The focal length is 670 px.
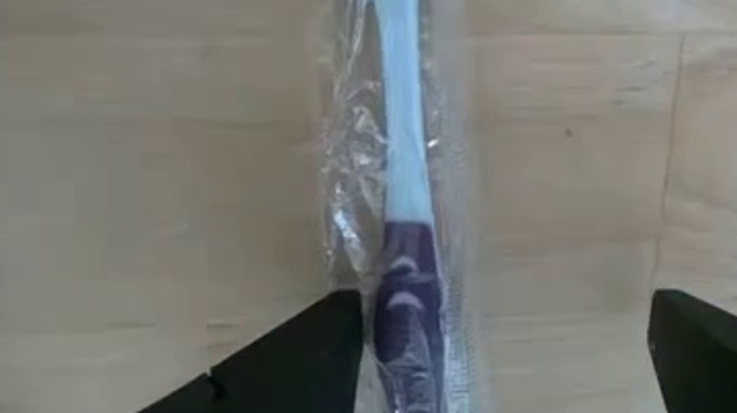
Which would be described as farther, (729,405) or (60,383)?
(60,383)

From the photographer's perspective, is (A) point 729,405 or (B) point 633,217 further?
(B) point 633,217

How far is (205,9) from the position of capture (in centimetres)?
8.9

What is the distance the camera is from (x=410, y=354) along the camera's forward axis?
100mm

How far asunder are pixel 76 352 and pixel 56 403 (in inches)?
0.40

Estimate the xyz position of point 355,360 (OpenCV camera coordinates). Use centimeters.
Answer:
(-0.2, 2.4, 10.3)

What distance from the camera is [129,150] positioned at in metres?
0.095

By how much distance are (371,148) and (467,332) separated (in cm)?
3.5

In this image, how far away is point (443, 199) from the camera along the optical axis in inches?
3.86

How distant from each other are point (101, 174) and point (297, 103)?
2.9 cm

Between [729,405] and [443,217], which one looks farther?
[443,217]

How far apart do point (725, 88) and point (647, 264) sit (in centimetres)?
3.0

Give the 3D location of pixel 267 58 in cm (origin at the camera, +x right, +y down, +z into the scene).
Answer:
(-1.3, -2.0, 9.1)

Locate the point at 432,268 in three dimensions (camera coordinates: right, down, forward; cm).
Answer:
(1.0, 0.9, 9.7)

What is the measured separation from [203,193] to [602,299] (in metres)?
0.064

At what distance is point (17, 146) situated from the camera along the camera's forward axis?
0.312ft

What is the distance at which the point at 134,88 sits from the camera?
9.3cm

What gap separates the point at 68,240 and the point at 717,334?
9.1cm

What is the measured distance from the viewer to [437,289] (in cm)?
9.8

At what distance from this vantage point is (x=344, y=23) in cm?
8.8

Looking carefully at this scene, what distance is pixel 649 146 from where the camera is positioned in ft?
0.313
